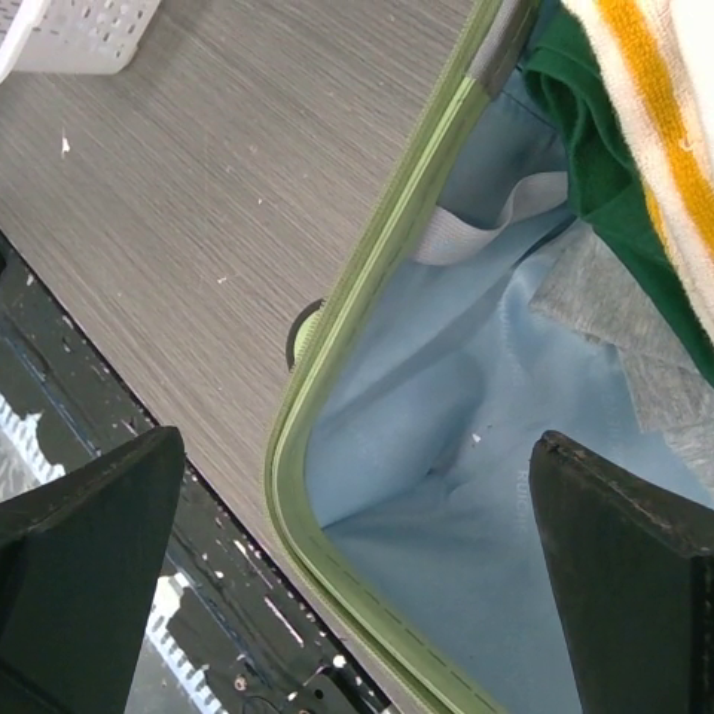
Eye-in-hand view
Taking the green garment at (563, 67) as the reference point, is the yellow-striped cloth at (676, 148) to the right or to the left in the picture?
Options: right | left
right
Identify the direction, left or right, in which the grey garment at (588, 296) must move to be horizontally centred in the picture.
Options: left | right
left
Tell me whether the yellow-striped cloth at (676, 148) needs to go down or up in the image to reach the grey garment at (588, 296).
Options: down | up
down
